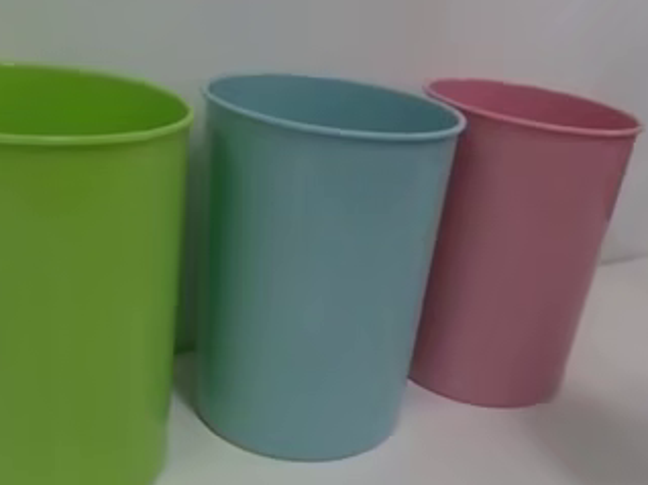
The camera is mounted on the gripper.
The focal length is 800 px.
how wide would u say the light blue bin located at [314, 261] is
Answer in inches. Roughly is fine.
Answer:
6 inches.
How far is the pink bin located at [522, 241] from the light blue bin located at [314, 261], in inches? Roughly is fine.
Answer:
7 inches.
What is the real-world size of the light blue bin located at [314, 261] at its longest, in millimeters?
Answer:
269 millimeters.
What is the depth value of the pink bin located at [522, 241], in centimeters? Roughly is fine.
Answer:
56 centimeters.
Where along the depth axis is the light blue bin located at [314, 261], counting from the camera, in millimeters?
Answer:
453 millimeters.
